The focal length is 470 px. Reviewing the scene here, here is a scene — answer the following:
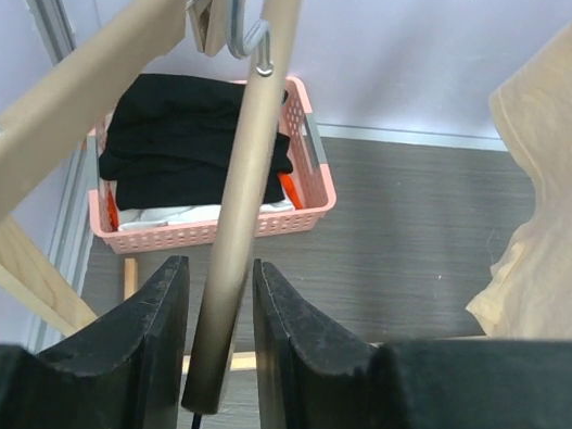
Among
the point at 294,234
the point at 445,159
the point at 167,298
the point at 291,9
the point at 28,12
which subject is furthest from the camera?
the point at 445,159

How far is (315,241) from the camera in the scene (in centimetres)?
65.2

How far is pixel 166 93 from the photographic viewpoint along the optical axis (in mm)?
593

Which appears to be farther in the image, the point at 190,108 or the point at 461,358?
the point at 190,108

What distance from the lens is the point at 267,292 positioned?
109mm

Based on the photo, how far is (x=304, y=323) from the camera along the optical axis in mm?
93

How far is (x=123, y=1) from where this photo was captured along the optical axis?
53.9 centimetres

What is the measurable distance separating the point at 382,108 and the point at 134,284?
0.44m

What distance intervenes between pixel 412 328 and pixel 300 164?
0.26 meters

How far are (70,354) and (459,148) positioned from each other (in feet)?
2.50

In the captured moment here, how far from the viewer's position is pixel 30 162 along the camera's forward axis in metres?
0.13

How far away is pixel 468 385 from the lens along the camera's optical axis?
0.115 feet

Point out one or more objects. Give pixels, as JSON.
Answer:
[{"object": "bare wooden hanger", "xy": [248, 167]}]

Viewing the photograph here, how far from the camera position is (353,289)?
24.84 inches

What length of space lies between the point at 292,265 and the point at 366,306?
0.353 ft

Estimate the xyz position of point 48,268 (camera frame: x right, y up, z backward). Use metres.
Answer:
(-0.123, -0.028, -0.229)

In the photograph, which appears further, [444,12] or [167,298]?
[444,12]

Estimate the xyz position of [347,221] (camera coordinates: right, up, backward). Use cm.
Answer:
(8.4, -0.9, -67.4)
